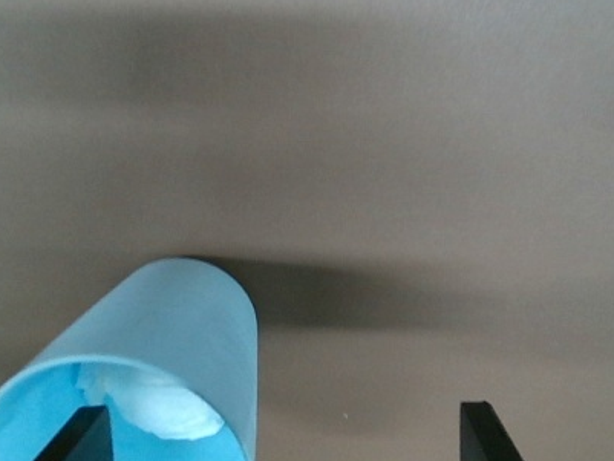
Question: Q: in the gripper's own frame, how should the end effector translate to align with the light-blue cup?
Answer: 32 mm left, 19 mm up

Question: What's the distance from my viewpoint to the light-blue cup?
Answer: 157 mm

